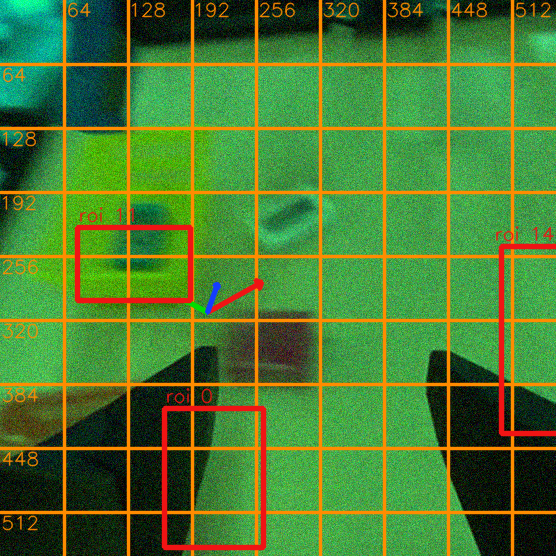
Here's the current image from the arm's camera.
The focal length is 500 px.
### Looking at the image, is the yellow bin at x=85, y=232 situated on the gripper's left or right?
Left.

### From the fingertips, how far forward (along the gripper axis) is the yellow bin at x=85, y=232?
About 300 millimeters.

